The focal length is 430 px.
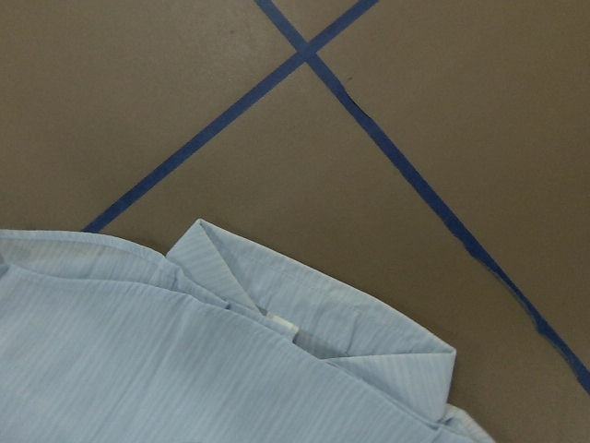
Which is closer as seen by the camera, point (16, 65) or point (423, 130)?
point (423, 130)

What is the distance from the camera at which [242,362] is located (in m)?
0.301

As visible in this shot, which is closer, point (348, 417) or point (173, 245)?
point (348, 417)

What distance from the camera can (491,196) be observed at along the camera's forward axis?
0.301 meters

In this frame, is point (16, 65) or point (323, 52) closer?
point (323, 52)

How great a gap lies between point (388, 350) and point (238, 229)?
13.7 cm

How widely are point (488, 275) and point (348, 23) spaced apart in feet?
0.698

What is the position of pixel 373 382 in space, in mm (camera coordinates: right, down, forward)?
(53, 111, 291)

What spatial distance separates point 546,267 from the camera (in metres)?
0.292

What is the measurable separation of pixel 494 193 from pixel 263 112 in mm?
179

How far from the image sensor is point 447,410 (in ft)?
0.932

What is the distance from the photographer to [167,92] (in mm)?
334

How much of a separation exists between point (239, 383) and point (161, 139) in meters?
0.190

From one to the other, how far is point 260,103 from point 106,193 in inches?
5.41

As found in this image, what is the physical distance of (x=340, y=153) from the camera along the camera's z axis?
317 millimetres

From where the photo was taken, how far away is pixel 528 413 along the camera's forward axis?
0.285 m

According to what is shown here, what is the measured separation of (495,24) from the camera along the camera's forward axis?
313 millimetres

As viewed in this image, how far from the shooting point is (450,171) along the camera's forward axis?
307 millimetres

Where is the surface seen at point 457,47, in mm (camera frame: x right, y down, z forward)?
(119, -127, 315)

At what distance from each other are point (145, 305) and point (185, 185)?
0.093 meters

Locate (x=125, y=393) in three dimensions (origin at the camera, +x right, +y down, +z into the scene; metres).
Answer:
(-0.123, 0.125, 0.306)
